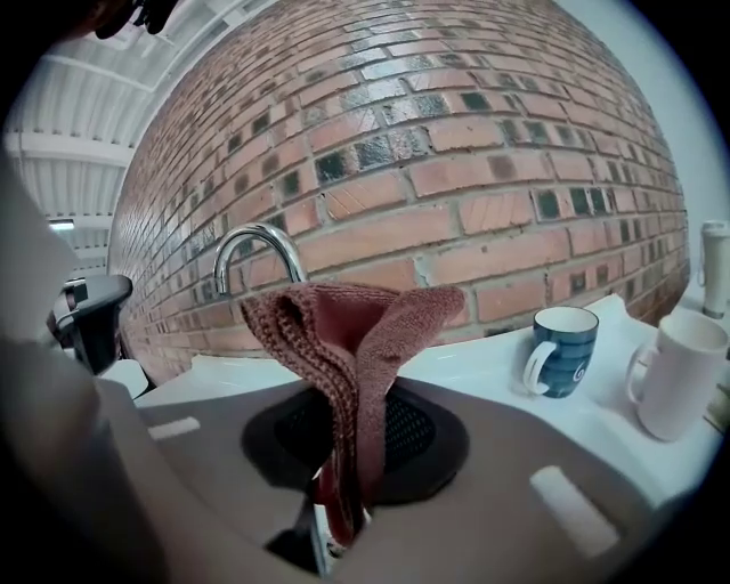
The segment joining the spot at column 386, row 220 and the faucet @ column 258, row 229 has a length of 6.3 in.
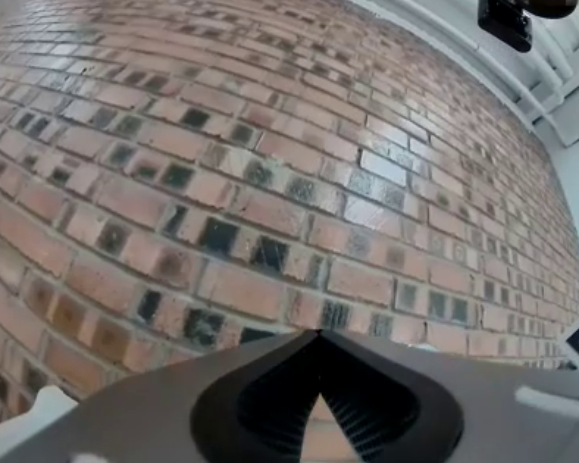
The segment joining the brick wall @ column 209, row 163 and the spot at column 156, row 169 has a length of 3.3 in.
